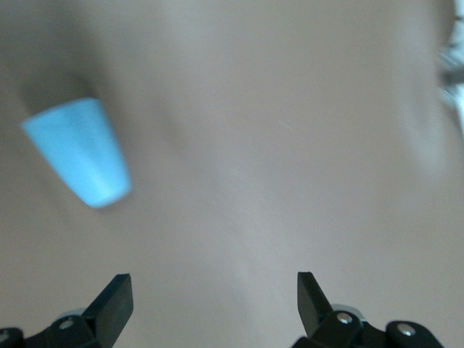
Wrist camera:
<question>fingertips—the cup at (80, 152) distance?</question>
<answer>19.9 centimetres</answer>
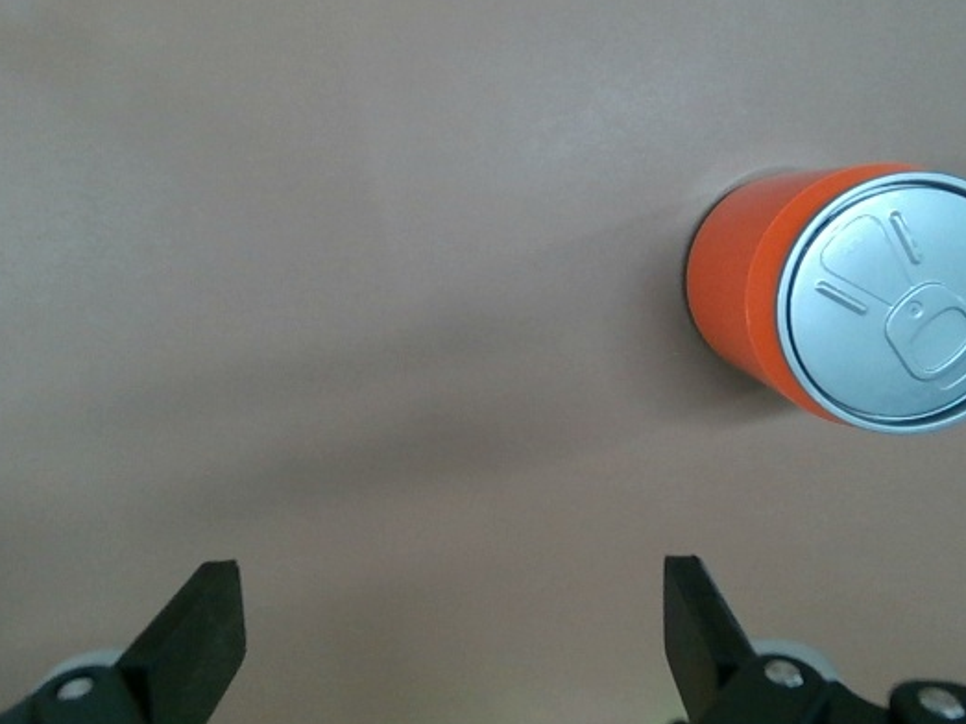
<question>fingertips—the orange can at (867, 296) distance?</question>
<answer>37.9 centimetres</answer>
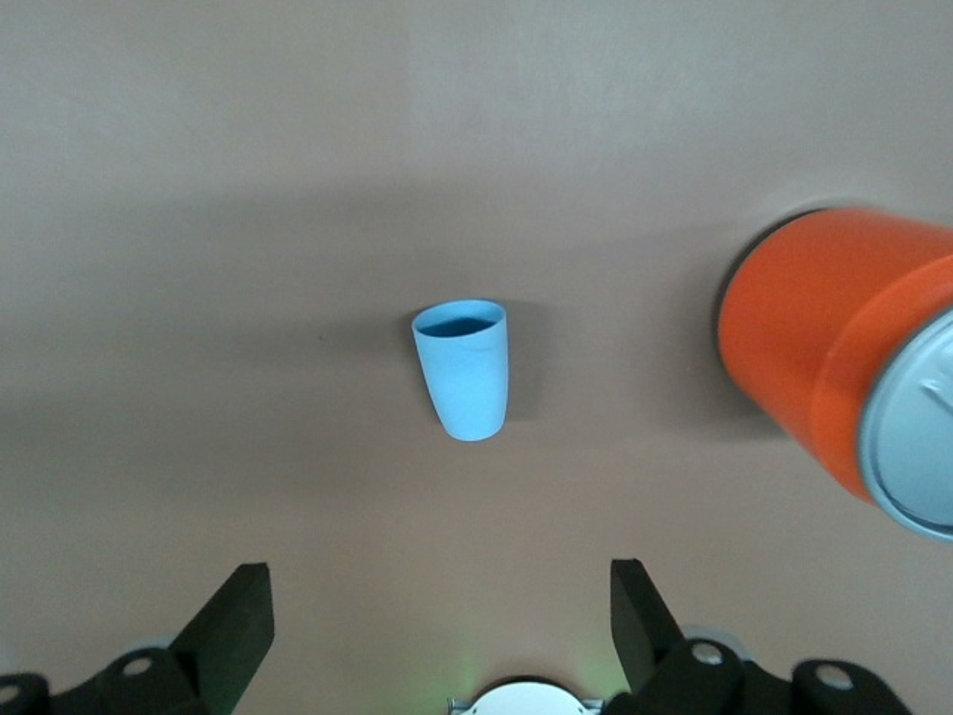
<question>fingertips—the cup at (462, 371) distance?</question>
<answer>29.8 centimetres</answer>
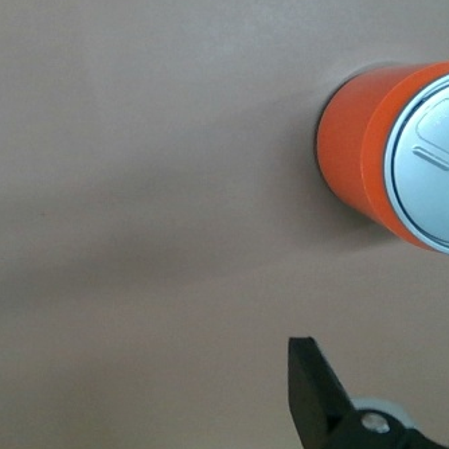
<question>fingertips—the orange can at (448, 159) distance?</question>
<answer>38.1 centimetres</answer>
